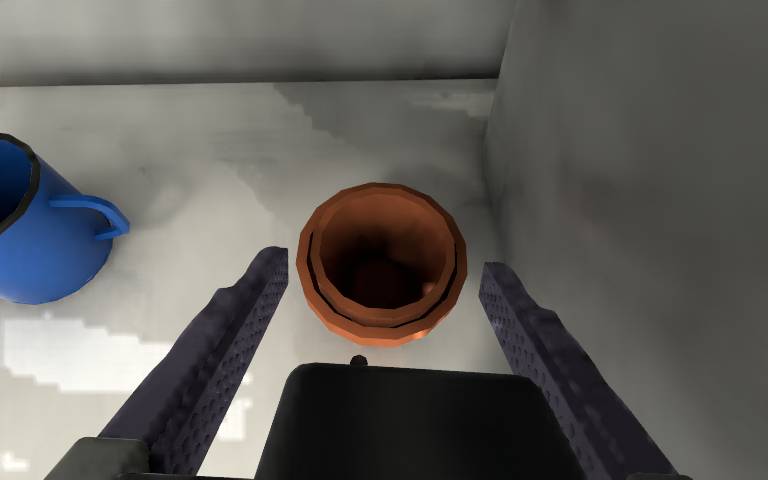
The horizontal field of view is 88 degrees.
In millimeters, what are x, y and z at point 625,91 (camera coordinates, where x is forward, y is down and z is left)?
(137, -51, -83)

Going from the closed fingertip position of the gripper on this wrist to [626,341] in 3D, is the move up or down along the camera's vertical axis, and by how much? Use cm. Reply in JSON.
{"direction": "down", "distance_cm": 2.4}

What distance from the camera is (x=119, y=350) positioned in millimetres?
252

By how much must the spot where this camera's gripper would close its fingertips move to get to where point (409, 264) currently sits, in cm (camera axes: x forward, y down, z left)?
(8.1, 0.2, -1.5)

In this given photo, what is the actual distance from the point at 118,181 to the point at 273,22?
179 millimetres

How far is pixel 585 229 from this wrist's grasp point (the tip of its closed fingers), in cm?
8.8

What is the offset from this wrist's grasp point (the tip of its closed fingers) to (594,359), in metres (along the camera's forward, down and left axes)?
(0.007, 0.039, -0.092)

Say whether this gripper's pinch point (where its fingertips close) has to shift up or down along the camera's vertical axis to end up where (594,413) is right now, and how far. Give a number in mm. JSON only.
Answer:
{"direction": "down", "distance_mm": 25}

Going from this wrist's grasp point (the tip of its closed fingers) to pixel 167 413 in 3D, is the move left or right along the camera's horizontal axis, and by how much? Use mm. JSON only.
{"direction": "left", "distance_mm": 44}

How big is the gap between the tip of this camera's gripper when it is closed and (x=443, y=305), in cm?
4.2

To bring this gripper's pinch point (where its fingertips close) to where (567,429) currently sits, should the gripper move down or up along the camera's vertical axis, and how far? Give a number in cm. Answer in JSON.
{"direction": "down", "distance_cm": 2.9}

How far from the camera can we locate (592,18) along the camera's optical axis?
15.2cm

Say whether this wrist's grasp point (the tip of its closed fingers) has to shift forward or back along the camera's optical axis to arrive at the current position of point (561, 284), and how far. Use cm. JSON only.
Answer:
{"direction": "forward", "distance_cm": 3.3}

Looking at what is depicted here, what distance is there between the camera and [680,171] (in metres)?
0.115

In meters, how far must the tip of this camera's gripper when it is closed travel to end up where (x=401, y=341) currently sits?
0.044

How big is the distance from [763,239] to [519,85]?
0.545 ft

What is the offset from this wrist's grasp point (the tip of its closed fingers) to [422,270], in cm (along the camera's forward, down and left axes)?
(6.6, 0.4, -2.2)

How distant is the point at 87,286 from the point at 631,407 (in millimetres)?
319

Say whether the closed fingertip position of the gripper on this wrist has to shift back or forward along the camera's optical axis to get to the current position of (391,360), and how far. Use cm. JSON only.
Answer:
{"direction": "forward", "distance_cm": 9.1}

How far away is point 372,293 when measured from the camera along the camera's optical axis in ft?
0.818
